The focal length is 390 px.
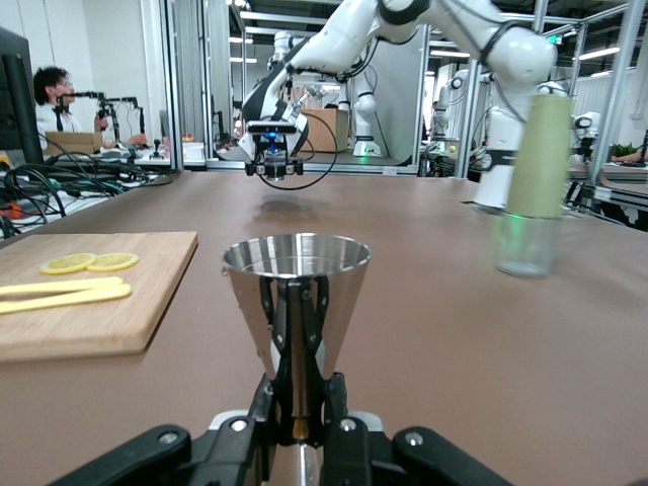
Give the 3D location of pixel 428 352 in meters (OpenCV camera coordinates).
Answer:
(0.087, 0.091, 0.336)

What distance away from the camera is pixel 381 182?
57.87 inches

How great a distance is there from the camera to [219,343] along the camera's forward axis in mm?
337

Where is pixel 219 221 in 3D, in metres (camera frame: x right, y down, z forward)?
(-0.217, -0.052, 0.785)

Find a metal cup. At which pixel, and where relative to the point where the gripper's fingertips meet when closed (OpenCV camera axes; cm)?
(295, 297), offset (0.1, -4.8, -5.2)

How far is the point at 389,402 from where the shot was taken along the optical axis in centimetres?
27.3

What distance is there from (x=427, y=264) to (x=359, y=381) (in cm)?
30.7

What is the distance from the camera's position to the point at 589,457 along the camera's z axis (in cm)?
23.2

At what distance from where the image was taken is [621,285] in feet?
1.676

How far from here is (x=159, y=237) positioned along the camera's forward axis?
0.585m

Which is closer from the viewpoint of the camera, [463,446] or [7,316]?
[463,446]

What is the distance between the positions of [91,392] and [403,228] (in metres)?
0.616

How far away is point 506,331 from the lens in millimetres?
378

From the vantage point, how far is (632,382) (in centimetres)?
30.6

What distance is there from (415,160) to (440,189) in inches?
38.28

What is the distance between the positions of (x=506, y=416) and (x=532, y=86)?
0.809m

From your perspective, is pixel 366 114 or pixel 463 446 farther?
pixel 366 114

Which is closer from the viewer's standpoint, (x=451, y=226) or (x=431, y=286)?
(x=431, y=286)
